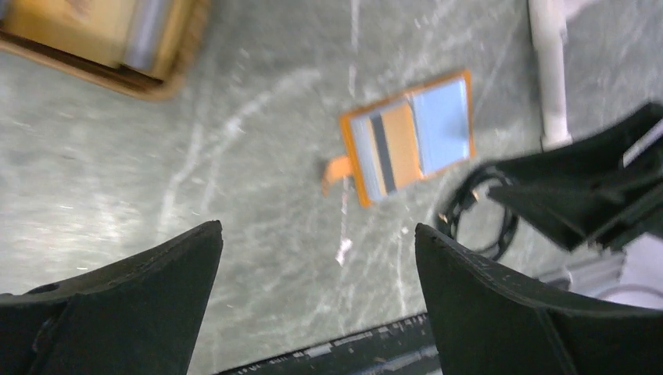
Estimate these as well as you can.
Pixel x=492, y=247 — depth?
Around 0.486 metres.
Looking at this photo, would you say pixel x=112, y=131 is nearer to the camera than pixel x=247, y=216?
Yep.
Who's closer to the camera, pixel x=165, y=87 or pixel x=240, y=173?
Pixel x=165, y=87.
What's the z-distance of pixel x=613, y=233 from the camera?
Around 0.259 metres.
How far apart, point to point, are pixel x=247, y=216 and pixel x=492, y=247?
Around 0.359 metres.
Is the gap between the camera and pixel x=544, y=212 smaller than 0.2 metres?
Nope.
